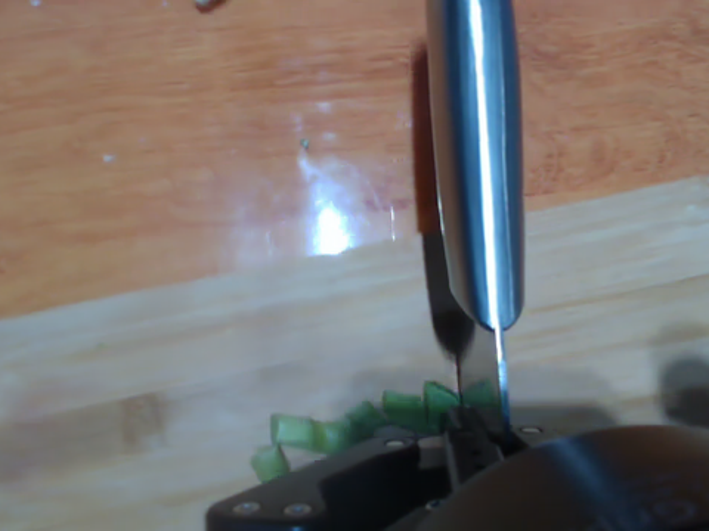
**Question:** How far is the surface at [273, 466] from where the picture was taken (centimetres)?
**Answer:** 23.6 cm

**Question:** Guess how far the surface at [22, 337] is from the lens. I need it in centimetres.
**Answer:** 24.0 cm

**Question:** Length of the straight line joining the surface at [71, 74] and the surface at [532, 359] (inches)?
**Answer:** 8.3 in

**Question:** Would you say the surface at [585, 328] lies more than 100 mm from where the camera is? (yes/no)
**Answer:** yes

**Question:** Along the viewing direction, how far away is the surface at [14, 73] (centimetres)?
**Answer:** 26.6 cm

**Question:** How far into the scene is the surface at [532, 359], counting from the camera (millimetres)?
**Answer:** 245 mm

